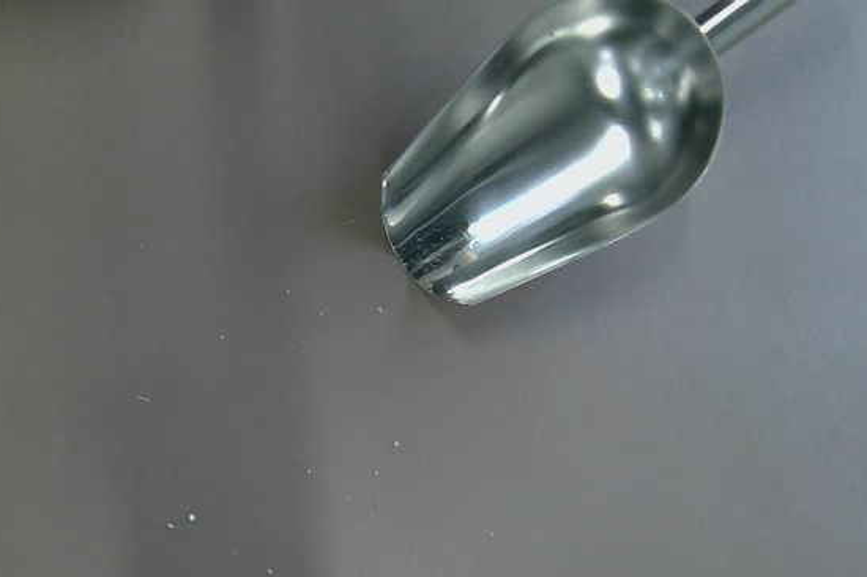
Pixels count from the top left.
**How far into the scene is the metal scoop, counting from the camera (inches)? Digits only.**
12.1

